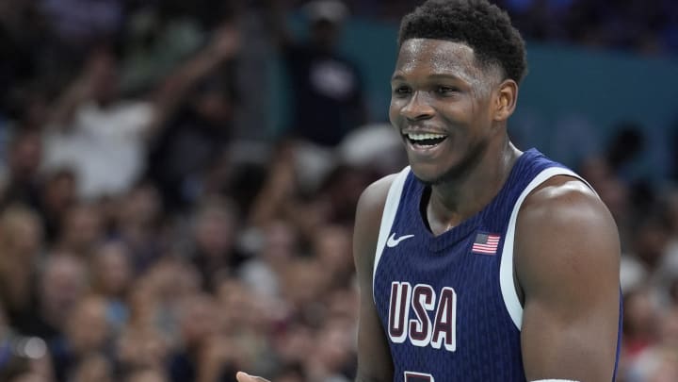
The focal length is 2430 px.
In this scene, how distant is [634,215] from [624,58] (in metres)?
1.76

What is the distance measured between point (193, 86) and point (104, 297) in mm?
3984

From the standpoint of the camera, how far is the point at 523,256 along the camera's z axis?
586 cm

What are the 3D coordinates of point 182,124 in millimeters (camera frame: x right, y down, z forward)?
(-1133, -483, 17562)

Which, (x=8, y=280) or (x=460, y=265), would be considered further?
(x=8, y=280)

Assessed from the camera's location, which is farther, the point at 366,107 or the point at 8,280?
the point at 366,107

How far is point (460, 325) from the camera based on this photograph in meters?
6.08

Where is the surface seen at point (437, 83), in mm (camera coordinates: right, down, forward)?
(247, -270, 6105)

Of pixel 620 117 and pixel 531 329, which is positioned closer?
pixel 531 329

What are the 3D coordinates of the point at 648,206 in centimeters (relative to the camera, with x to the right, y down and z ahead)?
(262, 13, 2055)

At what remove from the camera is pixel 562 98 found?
2087 cm

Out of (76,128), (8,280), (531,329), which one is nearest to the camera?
(531,329)

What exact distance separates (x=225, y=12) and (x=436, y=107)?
13170mm

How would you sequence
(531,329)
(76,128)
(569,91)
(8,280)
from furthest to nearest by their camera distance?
(569,91) > (76,128) > (8,280) > (531,329)

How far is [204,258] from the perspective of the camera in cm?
1564

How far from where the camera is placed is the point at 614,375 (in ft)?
19.6

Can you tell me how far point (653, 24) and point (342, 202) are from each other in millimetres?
8198

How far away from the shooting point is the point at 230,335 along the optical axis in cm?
1380

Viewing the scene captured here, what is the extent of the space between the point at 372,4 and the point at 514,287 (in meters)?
16.9

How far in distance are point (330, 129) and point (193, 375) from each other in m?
6.06

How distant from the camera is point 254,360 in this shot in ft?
44.8

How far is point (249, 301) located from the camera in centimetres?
1416

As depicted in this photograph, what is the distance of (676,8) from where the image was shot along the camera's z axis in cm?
2606
